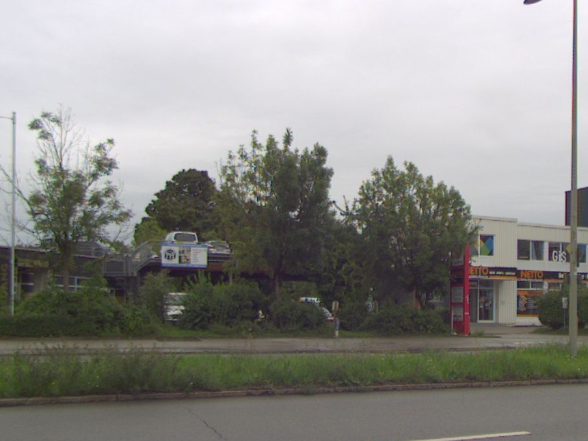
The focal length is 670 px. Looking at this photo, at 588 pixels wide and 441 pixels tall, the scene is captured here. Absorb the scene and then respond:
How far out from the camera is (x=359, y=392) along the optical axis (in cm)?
1042

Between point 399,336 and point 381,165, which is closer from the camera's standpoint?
point 399,336

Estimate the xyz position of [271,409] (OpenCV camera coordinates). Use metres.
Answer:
(-0.31, 2.46, 8.94)

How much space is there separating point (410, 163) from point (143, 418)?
89.8 ft

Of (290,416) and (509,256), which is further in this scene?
(509,256)

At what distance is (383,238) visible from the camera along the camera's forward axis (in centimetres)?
3188

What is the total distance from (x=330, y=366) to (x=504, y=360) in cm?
350

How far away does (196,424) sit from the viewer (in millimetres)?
7746

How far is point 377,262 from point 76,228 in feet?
45.9

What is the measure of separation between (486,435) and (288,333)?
2173 centimetres

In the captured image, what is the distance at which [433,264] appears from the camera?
3322cm

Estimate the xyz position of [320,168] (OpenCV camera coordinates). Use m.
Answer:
(1.22, -2.17, 30.29)

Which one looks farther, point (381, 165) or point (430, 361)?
point (381, 165)

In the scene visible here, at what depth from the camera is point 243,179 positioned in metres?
29.2

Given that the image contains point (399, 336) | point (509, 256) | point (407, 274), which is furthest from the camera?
point (509, 256)

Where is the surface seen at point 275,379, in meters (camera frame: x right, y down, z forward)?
(-0.27, 2.37, 10.29)

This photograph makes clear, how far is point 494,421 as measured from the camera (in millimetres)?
8168

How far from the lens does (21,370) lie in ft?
29.2

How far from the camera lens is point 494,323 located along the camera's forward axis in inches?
1998

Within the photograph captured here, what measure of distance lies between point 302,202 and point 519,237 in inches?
1117

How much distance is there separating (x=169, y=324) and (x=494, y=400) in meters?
22.4

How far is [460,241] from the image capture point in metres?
32.0

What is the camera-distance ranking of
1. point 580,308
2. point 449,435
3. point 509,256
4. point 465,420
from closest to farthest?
point 449,435
point 465,420
point 580,308
point 509,256
